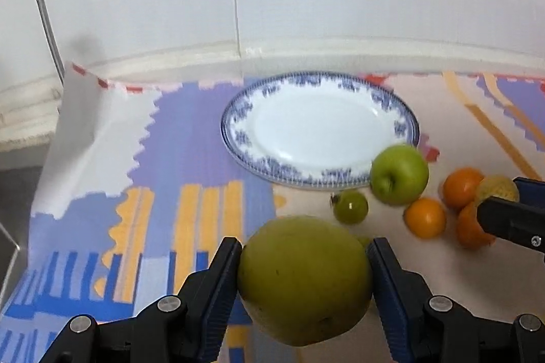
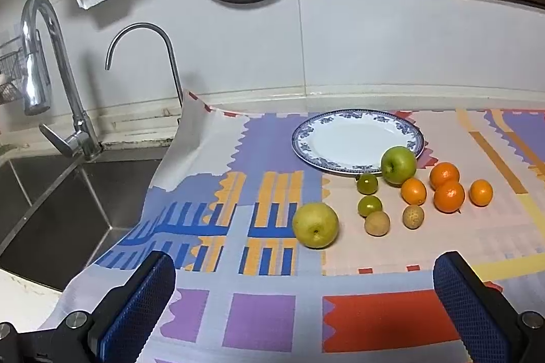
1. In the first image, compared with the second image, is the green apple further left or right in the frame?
right
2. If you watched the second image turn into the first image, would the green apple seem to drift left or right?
right
